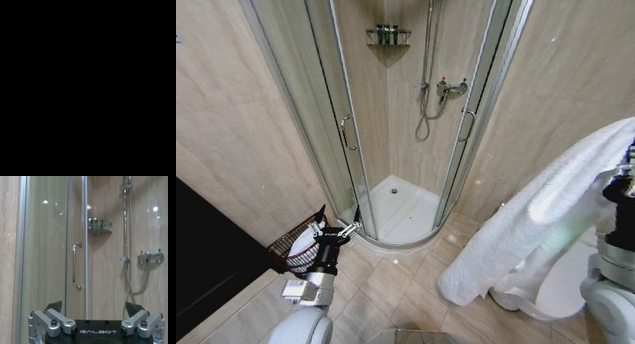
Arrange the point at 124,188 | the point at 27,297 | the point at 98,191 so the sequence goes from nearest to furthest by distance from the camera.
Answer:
1. the point at 27,297
2. the point at 124,188
3. the point at 98,191

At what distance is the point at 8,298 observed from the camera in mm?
769

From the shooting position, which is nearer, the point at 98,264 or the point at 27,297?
the point at 27,297

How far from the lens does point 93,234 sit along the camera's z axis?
1.48 metres

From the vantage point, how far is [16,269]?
0.80m

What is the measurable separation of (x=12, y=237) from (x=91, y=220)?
719 mm

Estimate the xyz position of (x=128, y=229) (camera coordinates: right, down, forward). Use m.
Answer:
(0.430, -0.223, 1.284)

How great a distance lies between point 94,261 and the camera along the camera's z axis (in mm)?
1462

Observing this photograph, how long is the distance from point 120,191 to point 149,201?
0.989 feet

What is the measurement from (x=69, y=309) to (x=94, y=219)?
0.92 meters

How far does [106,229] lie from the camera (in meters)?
1.38

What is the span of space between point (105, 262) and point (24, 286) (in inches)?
32.47

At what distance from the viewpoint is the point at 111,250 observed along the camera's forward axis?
1.36 m

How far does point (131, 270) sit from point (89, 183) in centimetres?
84.9

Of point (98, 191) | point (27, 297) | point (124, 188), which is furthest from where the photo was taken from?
point (98, 191)

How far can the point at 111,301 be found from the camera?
51.50 inches

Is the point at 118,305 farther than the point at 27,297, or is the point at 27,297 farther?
the point at 118,305

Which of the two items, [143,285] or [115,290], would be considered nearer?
[143,285]

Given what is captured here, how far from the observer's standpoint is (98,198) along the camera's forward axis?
1517 mm

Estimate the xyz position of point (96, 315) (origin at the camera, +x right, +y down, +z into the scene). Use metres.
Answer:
(0.127, 0.430, 1.376)

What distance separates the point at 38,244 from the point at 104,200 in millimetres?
880

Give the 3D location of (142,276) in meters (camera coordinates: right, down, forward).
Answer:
(0.522, 0.110, 1.172)

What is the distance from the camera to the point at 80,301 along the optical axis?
56.9cm
